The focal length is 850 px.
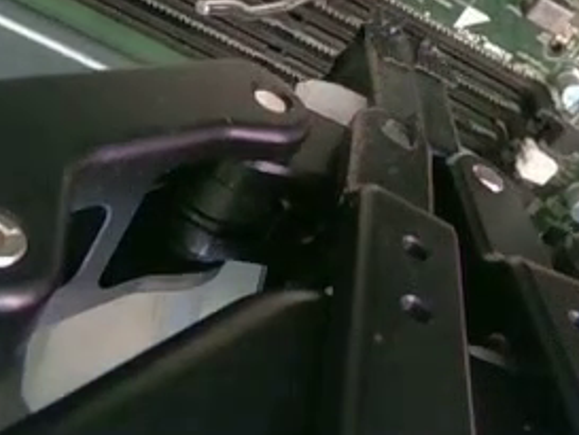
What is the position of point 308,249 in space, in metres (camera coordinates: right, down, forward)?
(0.003, 0.004, 0.108)

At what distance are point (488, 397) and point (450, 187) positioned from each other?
4.0 cm

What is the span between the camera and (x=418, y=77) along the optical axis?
14.1 cm

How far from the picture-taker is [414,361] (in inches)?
3.01

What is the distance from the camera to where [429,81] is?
0.143 m

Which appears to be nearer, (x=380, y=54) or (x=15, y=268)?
(x=15, y=268)

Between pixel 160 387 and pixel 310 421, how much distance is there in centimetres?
1.3

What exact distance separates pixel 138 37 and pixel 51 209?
13.8 centimetres

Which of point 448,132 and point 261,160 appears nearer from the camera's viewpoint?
point 261,160

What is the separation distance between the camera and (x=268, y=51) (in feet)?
0.678

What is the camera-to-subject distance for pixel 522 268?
0.100 metres

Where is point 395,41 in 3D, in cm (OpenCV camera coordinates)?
(1.9, -3.2, 15.0)

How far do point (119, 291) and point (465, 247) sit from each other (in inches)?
1.73

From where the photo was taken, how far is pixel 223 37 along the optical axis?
0.205 m

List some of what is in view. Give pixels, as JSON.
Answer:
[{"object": "thin wire locking lever", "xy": [293, 1]}]

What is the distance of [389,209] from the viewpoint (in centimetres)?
9.7

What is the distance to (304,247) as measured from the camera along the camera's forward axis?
11.0 cm

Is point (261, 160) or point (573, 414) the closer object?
point (573, 414)
